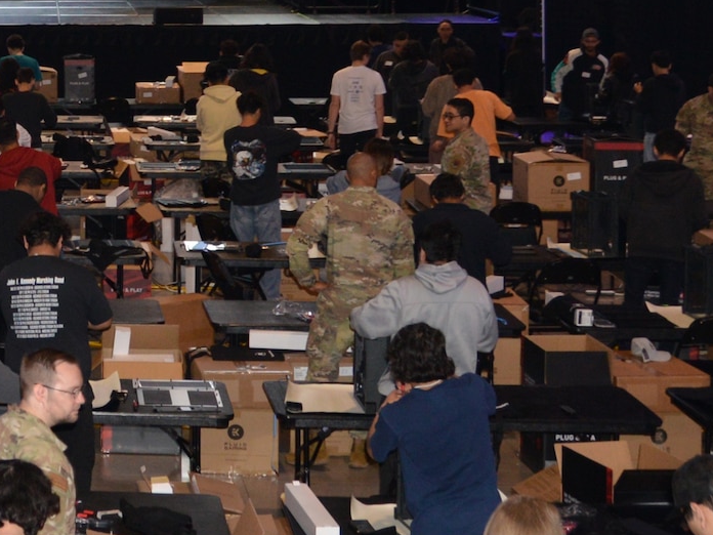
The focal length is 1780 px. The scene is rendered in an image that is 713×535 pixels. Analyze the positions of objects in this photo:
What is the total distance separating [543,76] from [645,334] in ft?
37.3

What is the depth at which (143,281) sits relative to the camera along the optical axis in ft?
40.5

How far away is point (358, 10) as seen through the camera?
78.0 ft

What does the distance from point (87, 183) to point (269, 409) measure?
4522mm

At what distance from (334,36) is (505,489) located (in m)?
12.4

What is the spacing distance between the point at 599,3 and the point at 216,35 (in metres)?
4.92

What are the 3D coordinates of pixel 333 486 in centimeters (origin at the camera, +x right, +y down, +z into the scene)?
(-12, 107, 894)

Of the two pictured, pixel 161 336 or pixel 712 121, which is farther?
pixel 712 121

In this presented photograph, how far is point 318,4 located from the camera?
975 inches

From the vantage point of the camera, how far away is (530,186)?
45.2 feet

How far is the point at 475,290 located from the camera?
7155 mm

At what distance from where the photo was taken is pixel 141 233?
13.2 meters

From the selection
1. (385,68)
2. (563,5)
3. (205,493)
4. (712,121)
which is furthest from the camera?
(563,5)

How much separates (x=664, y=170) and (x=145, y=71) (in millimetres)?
11152

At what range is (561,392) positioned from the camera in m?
7.97

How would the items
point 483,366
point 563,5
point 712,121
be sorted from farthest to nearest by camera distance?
point 563,5
point 712,121
point 483,366

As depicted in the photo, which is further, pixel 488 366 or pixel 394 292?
pixel 488 366

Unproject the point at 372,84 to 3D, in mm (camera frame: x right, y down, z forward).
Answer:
(124, -1418, 13885)

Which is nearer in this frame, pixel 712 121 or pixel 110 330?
pixel 110 330

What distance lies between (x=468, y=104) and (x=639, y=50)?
1122cm

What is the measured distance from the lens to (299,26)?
20624 millimetres

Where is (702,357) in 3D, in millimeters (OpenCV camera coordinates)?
(1886, 482, 10251)

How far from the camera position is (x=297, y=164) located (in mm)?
13461
